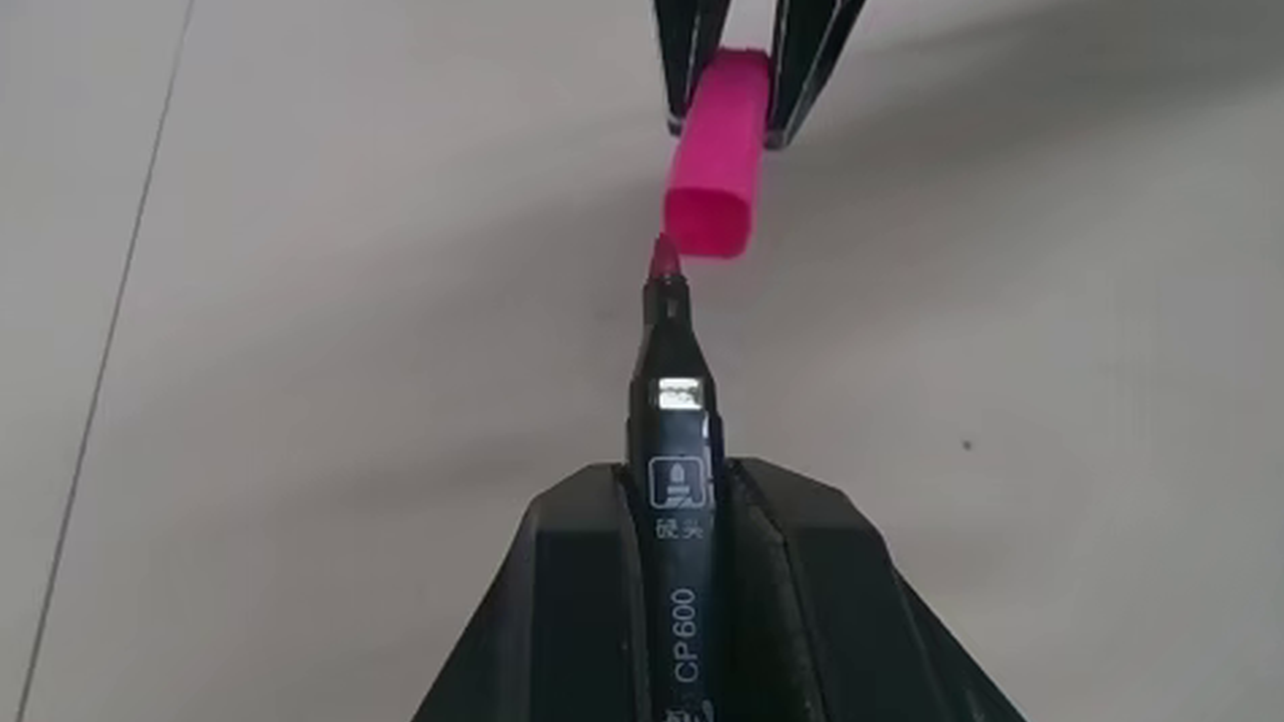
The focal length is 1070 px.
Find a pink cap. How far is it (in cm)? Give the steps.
Location: (714, 174)
Edge pixels: (678, 146), (761, 159)
Span in the image = √((761 - 678)² + (159 - 146)²) = 84 px
Real span ≈ 1.0 cm
Depth = focal length × real span / span in the image = 1070 × 1.0 / 84 = 12.7 cm
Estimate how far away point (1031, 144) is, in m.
0.279
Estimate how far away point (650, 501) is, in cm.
9.0
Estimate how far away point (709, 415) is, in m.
0.096
